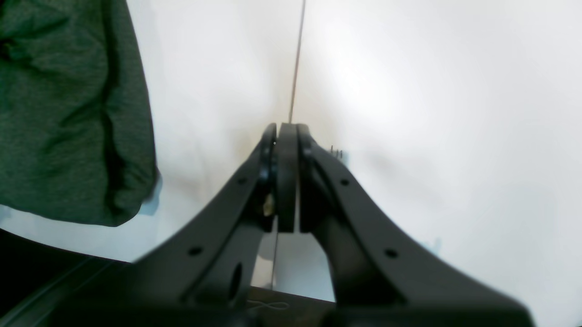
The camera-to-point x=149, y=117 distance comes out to eighteen centimetres.
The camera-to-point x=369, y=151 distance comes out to seventeen centimetres.
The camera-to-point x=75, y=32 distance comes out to fifteen centimetres.
